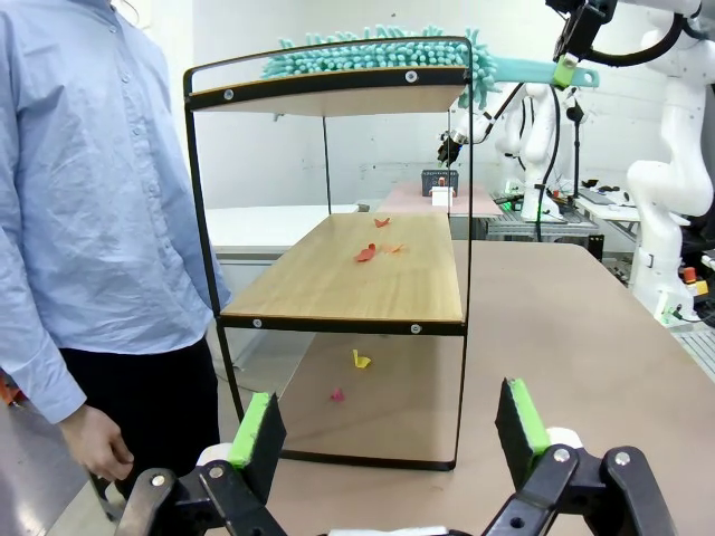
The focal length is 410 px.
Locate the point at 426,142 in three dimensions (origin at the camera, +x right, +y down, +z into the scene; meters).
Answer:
(0.601, -1.160, 3.397)

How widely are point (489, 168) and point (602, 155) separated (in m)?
1.20

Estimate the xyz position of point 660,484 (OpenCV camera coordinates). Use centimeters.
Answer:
(29.7, 20.5, 27.6)

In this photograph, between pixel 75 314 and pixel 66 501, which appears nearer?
pixel 75 314

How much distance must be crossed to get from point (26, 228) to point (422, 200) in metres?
1.93

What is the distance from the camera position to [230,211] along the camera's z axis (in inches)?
65.81

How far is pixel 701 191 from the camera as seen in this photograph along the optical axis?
637 millimetres

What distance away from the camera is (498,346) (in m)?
0.56

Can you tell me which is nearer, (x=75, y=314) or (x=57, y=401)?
(x=57, y=401)

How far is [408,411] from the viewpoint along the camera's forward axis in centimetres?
43.9

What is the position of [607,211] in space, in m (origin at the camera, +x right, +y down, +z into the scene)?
(1.310, -0.330, 1.832)

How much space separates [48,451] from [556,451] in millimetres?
2125

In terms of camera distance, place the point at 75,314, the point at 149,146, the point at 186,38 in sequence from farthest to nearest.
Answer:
the point at 186,38
the point at 149,146
the point at 75,314

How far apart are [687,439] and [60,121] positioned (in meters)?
0.82

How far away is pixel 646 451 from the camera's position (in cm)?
32.1

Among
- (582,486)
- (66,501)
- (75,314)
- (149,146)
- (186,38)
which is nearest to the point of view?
(582,486)

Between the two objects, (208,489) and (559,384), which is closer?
(208,489)

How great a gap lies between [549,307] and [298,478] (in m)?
0.52

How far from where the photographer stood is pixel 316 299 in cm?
34.8

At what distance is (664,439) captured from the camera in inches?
12.99

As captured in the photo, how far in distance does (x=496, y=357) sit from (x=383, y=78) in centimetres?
41.4

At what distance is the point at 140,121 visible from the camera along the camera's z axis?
503 mm

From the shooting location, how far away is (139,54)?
0.51 metres
